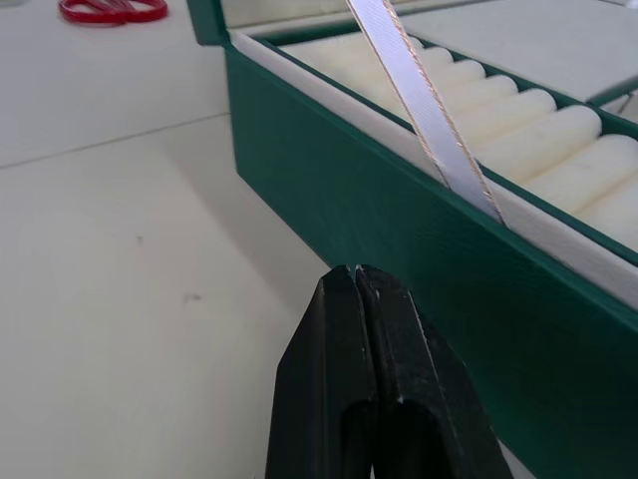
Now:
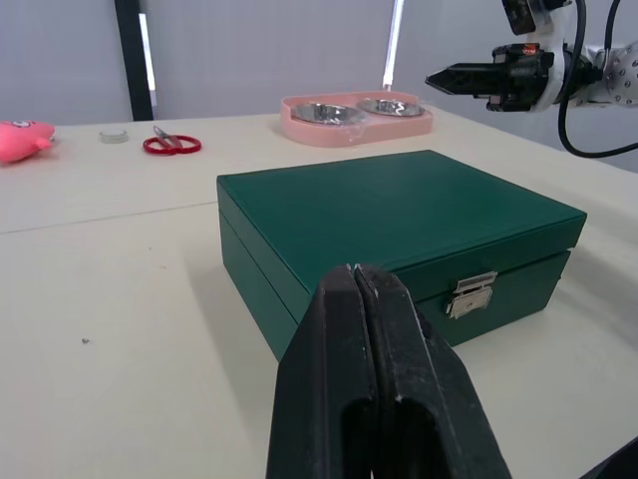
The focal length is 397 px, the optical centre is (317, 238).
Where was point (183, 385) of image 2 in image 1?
out of view
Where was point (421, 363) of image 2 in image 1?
on the gripper
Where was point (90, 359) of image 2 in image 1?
out of view
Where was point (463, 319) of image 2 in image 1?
out of view
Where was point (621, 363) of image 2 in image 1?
out of view
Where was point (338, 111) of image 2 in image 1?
out of view
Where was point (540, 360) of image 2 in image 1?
out of view
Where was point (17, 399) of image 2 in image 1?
out of view
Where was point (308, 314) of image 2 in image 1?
on the gripper
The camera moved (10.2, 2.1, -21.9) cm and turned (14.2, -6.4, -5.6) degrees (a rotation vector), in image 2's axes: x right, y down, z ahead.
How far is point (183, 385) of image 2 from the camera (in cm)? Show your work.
In image 1: out of view, so can't triangulate
Depth: about 24.2 cm
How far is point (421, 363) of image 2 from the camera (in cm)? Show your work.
In image 1: it moves with the camera, so can't triangulate
Depth: about 6.2 cm
